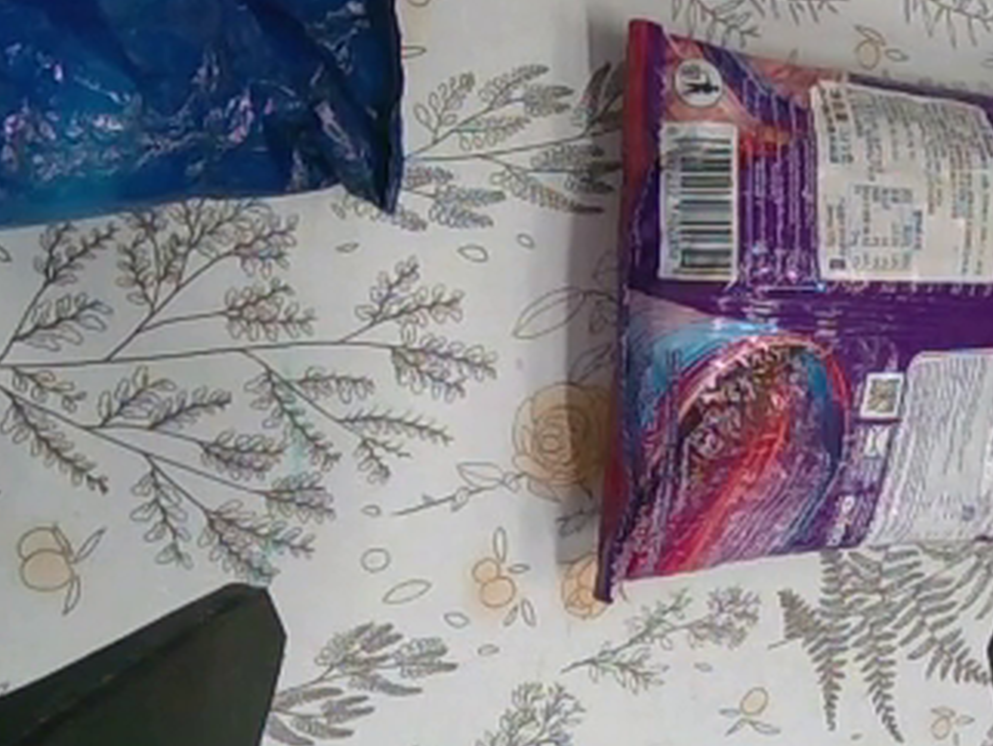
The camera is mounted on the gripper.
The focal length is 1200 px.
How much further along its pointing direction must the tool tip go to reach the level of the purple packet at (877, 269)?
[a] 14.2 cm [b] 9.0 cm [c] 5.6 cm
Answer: [a]
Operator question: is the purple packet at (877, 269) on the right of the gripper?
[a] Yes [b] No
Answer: [a]
